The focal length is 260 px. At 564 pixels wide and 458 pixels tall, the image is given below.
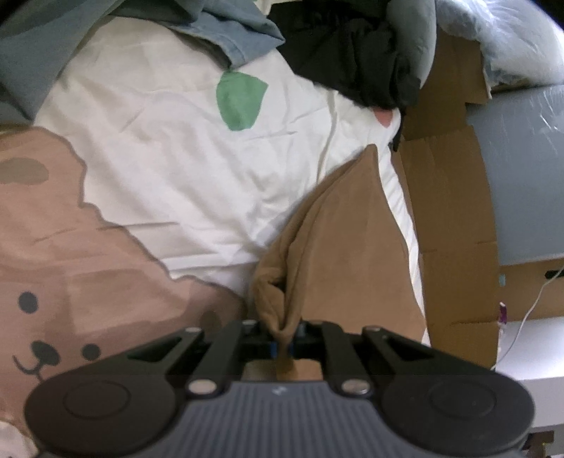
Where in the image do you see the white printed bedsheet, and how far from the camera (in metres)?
(169, 148), 0.154 metres

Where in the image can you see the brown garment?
(338, 254)

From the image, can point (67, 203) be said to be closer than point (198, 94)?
Yes

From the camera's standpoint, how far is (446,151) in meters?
0.531

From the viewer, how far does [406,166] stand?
0.614 metres

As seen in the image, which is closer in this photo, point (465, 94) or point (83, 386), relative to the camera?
point (83, 386)

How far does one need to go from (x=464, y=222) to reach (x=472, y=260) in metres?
0.099

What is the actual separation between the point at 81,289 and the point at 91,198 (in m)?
0.052

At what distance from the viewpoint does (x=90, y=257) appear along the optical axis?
0.370ft

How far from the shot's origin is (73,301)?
0.098 m

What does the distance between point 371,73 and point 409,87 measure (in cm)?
9.6

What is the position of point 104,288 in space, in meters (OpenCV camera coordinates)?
(-0.092, 0.022, 0.116)

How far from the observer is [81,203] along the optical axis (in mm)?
114

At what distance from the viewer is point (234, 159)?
186 millimetres

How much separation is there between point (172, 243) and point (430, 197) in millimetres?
642

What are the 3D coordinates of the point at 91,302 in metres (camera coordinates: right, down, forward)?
(-0.096, 0.028, 0.107)

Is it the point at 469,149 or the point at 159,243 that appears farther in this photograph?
the point at 469,149

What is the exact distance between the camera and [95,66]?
0.371 feet

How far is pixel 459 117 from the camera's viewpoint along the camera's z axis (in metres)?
0.475
